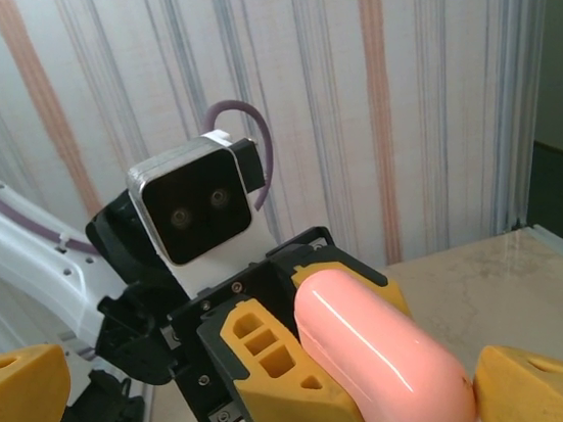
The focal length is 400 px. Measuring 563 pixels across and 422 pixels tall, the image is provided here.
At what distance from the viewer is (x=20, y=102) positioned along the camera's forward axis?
1.994 feet

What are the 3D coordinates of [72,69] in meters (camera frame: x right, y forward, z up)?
(-0.320, 0.603, 0.215)

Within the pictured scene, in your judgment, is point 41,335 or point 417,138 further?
point 417,138

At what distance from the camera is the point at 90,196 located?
68.5 cm

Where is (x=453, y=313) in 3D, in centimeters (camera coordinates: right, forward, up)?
(26.6, 62.9, -15.9)

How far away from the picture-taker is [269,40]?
635 millimetres

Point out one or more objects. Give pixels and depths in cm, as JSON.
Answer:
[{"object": "case", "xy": [381, 365], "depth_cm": 10.2}]

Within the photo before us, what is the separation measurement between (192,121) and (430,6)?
0.425 m

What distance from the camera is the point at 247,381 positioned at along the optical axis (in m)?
0.125

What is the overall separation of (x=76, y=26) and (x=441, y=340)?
2.311 feet

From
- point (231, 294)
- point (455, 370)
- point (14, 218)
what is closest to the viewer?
point (455, 370)

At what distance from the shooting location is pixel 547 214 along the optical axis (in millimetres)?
2269

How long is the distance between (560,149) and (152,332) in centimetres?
331.3

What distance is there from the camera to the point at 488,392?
89mm

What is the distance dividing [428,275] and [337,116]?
0.322m

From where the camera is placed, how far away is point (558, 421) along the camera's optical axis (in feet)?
0.227

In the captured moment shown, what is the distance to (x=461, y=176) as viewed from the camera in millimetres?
791

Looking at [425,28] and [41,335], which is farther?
[425,28]
